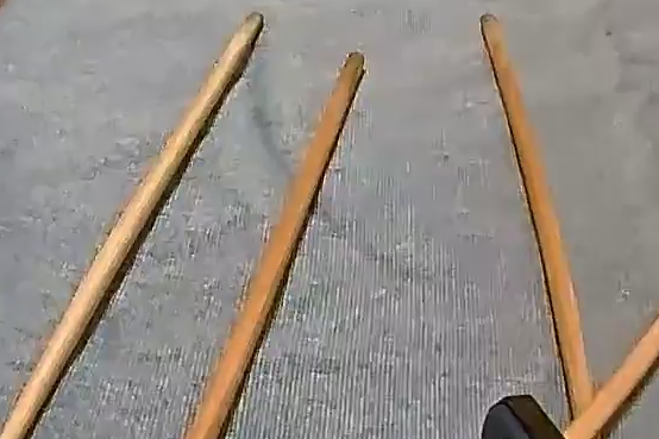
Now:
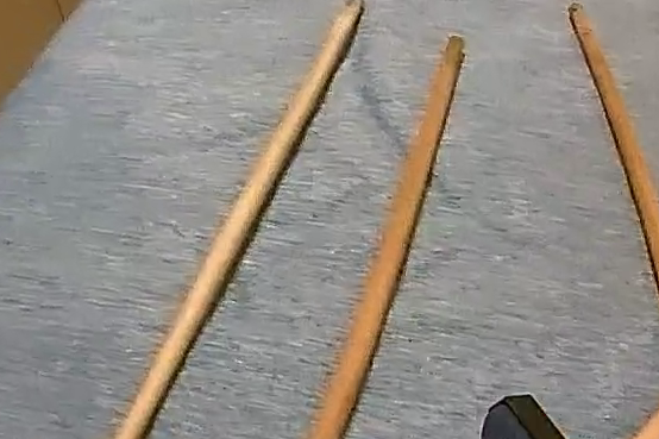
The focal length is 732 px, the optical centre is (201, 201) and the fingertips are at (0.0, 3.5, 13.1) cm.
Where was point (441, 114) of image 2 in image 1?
[331, 136]
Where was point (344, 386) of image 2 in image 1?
[205, 429]
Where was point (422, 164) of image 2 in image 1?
[307, 191]
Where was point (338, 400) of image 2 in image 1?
out of view
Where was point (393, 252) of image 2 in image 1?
[267, 286]
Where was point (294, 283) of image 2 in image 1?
[165, 320]
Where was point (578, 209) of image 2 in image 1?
[472, 238]
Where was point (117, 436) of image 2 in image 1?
out of view
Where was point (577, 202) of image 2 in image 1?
[472, 230]
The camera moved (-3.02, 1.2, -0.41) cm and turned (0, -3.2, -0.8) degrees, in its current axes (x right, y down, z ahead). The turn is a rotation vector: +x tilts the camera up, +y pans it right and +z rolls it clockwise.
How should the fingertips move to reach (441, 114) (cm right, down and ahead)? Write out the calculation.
In image 1: (331, 136)
Lens distortion: too large to triangulate
Estimated depth ~ 28.7 cm
Right of the camera ~ 9.8 cm
Down from the camera ~ -3.6 cm
From the fingertips = (right, down, depth) - fingertips = (9.8, -3.6, 28.7) - (0.0, 3.5, 13.1) = (9.8, -7.1, 15.6) cm
Would closing now pinch that exact spot? no
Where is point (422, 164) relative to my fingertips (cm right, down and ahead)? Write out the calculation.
In image 1: (307, 191)
Lens distortion: too large to triangulate
Estimated depth ~ 26.7 cm
Right of the camera ~ 8.4 cm
Down from the camera ~ -1.4 cm
From the fingertips = (right, down, depth) - fingertips = (8.4, -1.4, 26.7) - (0.0, 3.5, 13.1) = (8.4, -4.9, 13.6) cm
Would closing now pinch that exact spot? no
